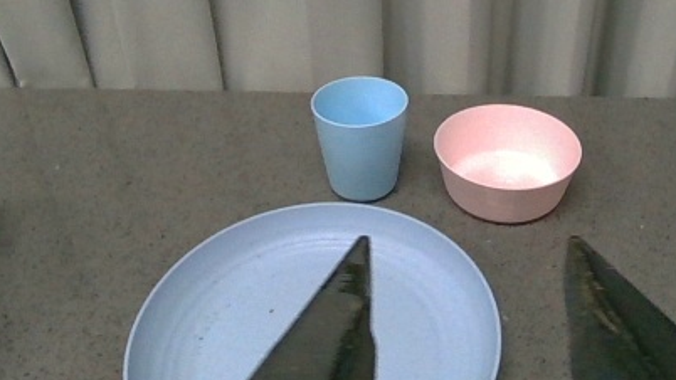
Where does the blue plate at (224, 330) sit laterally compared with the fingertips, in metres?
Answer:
Maybe 0.123 metres left.
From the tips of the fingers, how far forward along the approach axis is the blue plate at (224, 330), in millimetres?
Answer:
Something like 228 millimetres.
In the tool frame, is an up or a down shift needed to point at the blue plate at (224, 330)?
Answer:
Move down.
